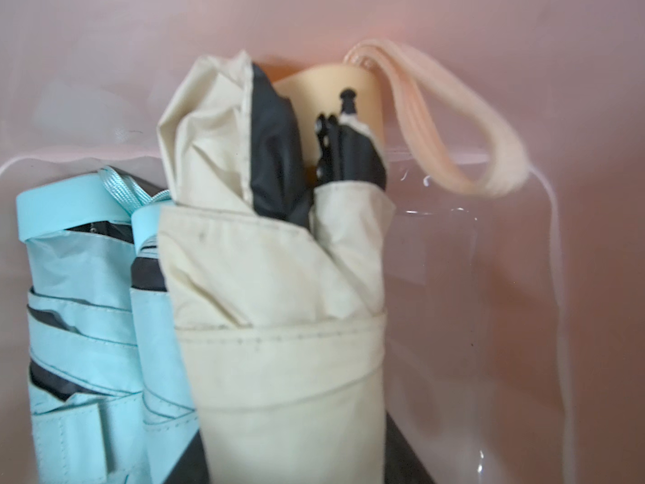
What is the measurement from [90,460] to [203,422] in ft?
0.363

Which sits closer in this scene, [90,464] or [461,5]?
[461,5]

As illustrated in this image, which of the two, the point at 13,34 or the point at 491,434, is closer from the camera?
the point at 13,34

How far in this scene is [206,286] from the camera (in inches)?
2.35

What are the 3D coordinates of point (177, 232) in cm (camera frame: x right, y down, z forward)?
(-3.0, -0.2, 6.1)

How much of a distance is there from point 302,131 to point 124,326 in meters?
0.120

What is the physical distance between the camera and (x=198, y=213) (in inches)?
2.40

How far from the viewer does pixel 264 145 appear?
0.062 metres

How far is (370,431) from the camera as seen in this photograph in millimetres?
63

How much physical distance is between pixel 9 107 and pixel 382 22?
0.129 meters

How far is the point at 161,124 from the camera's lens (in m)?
0.067

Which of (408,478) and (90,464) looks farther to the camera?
(90,464)

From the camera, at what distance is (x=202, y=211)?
61 mm

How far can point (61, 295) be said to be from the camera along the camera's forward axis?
0.130m

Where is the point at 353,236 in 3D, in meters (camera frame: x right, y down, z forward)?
(0.006, -0.001, 0.064)

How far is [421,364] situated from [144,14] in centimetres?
17.2

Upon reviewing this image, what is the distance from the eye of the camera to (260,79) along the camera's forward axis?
63 millimetres
